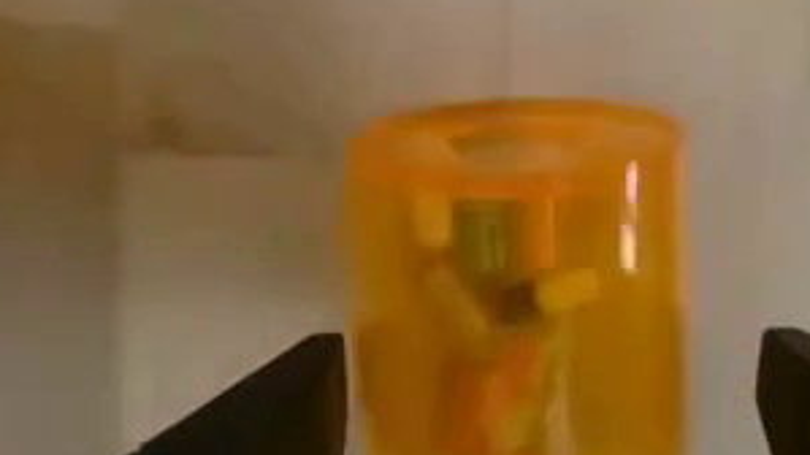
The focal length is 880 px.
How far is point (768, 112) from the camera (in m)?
0.132
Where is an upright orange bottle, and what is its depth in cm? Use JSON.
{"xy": [524, 385], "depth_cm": 10.5}
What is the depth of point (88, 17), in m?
0.104
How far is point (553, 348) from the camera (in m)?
0.105
